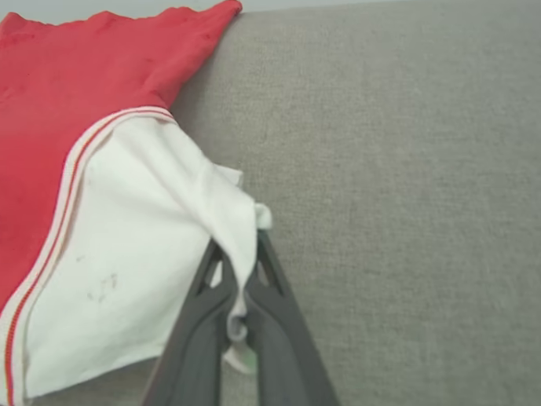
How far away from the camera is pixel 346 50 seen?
1.048ft

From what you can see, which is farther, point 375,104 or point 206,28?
point 206,28

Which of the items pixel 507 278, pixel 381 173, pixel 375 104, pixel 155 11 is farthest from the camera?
pixel 155 11

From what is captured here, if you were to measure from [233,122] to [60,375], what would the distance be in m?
0.184

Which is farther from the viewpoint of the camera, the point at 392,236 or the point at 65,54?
the point at 65,54

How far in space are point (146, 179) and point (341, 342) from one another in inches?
4.31

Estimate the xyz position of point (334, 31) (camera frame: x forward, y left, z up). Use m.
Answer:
(0.346, -0.055, 0.151)

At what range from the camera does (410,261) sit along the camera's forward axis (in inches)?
7.58

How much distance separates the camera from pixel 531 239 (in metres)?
0.197

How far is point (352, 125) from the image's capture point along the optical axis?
0.255 meters

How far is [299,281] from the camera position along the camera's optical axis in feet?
0.616

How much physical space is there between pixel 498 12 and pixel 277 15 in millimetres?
198

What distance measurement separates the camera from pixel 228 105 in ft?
0.909

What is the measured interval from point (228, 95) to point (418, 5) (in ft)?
0.718

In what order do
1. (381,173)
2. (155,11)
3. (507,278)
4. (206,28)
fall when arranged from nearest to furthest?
(507,278), (381,173), (206,28), (155,11)

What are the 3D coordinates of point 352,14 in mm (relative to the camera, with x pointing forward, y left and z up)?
(371, -76, 177)

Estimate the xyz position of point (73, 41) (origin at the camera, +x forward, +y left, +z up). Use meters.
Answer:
(0.382, 0.204, 0.169)

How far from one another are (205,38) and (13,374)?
0.975 feet

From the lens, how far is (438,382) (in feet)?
0.527

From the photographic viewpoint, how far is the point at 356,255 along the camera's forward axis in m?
0.195

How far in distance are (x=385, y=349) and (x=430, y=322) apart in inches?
0.96

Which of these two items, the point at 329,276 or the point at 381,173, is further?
the point at 381,173

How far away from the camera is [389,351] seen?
168 mm
